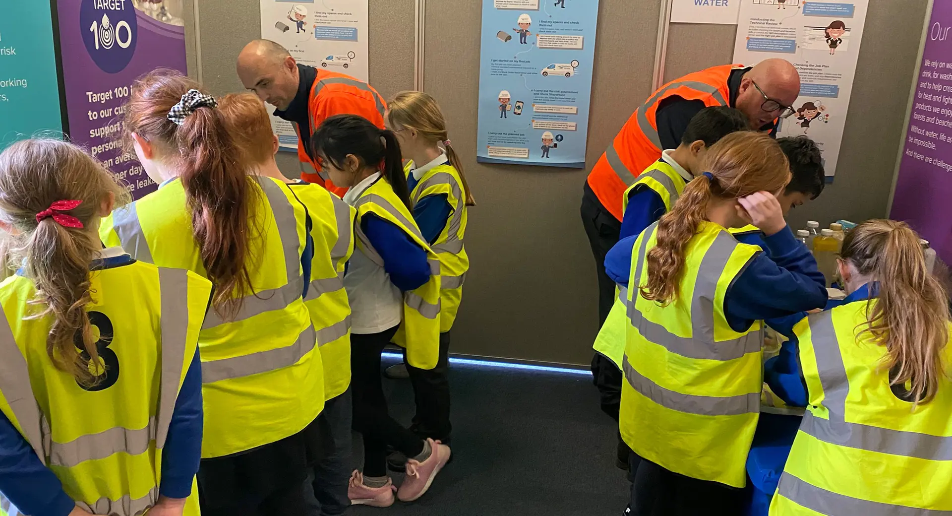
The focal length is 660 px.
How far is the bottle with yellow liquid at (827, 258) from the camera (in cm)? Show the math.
Edges: (833, 230), (826, 285)
Real size ≈ 21.0 cm
Size in the image = √((833 − 826)² + (285 − 230)²) = 55 px
Depth = focal length × real size / size in the image = 660 × 21.0 / 55 = 252.0 cm
